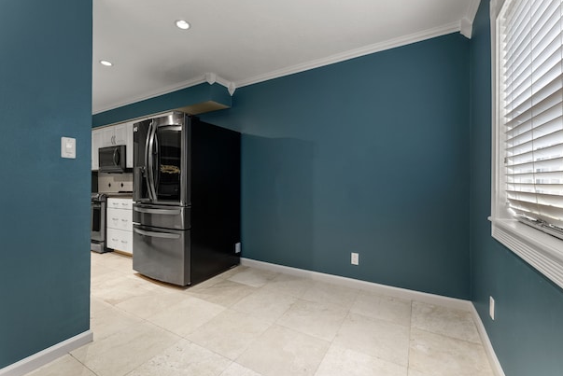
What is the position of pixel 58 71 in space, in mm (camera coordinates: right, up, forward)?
(-1367, 715, 1547)

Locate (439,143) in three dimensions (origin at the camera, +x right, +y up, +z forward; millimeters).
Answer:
(1402, 397, 2213)

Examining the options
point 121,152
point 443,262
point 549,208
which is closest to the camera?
point 549,208

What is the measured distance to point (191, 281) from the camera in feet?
8.52

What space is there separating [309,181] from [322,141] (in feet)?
1.56

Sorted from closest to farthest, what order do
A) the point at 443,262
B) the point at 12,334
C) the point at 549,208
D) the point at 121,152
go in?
the point at 549,208 → the point at 12,334 → the point at 443,262 → the point at 121,152

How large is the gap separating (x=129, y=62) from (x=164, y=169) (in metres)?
1.34

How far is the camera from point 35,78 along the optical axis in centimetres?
146

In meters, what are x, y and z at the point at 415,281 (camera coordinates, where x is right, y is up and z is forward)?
(1.25, -0.87, 2.32)

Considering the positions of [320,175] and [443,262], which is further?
[320,175]

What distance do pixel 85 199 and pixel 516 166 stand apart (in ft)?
8.23

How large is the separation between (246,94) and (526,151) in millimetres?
2919

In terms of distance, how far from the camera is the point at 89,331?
5.59 ft

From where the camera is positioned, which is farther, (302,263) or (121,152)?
(121,152)

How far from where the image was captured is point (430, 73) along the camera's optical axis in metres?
2.25

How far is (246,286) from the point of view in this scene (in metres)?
2.63

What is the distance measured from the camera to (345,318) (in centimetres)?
201

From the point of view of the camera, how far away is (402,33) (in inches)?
90.0

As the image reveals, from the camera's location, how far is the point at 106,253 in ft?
12.8

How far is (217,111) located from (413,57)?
2497 millimetres

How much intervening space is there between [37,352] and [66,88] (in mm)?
1591

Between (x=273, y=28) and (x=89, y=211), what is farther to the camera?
(x=273, y=28)

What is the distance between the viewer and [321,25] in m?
2.20
